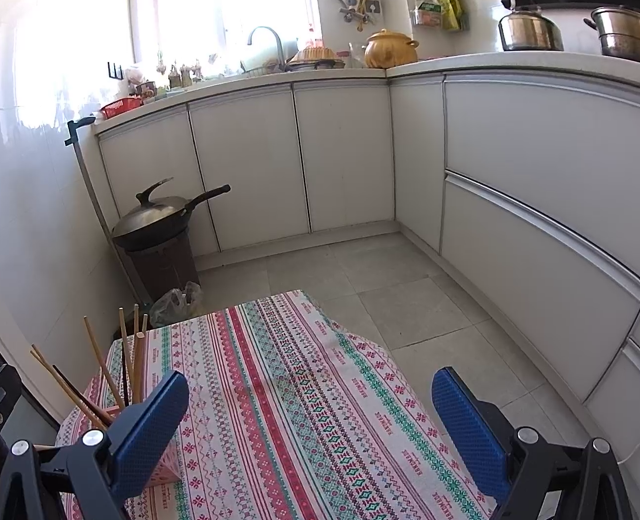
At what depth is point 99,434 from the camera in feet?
0.188

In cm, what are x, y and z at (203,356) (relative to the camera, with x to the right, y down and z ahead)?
(-20.7, 16.8, 48.8)

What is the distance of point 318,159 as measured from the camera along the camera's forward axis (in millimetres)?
1197

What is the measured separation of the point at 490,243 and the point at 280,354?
66.3 cm

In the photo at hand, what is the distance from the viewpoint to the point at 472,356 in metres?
0.746

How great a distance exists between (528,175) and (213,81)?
157.8cm

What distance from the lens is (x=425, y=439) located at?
1.046 ft

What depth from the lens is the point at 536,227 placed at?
58.3 centimetres

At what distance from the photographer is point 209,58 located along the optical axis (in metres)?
1.361

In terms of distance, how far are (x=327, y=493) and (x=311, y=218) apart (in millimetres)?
1135

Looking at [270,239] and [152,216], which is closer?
[152,216]

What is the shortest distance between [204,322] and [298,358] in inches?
9.06

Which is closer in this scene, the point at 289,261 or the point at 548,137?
the point at 548,137

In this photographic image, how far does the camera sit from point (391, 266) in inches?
47.59

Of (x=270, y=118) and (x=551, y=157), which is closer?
(x=551, y=157)

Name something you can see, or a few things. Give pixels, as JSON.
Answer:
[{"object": "basket", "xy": [163, 471]}]

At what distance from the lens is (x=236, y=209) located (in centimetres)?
121.3

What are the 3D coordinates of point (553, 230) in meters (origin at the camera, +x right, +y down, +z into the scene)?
(0.521, -0.080, 0.528)
